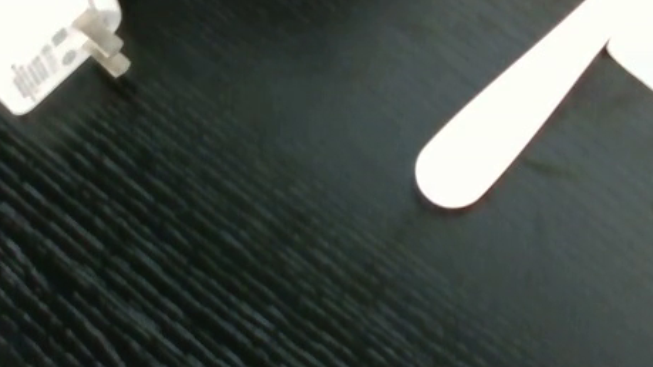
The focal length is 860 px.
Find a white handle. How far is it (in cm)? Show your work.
Pixel: (458, 165)
Edge pixels: (510, 67), (554, 110)
Size in the image = √((554 - 510)² + (110 - 67)²) = 62 px
Actual size ≈ 1.9 cm
Depth = focal length × actual size / size in the image = 860 × 1.9 / 62 = 26.4 cm
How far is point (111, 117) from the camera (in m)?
0.27
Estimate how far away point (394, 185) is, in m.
0.27
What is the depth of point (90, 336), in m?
0.25
